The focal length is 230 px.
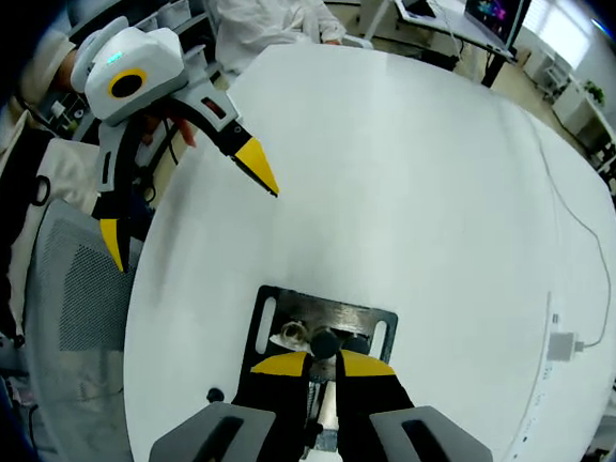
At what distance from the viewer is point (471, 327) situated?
0.181 metres

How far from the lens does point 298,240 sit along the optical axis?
22.9cm

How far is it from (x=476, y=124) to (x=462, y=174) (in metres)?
0.139

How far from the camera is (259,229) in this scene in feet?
0.777

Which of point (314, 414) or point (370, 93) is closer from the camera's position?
point (314, 414)

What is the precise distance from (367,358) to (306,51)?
1.711ft

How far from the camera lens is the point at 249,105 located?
1.019ft

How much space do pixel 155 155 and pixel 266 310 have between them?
1.531m

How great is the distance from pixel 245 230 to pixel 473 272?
25.7 centimetres

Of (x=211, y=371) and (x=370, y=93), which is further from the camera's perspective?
(x=370, y=93)

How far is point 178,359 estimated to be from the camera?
19.4 cm

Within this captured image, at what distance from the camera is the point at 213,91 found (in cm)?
14.3

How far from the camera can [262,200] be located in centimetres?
24.8

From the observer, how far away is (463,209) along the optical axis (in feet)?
0.742

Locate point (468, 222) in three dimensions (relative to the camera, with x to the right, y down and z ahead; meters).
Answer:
(0.190, -0.013, 0.220)

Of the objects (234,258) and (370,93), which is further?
(370,93)

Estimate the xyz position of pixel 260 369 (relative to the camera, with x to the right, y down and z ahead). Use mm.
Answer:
(-20, 57, 80)
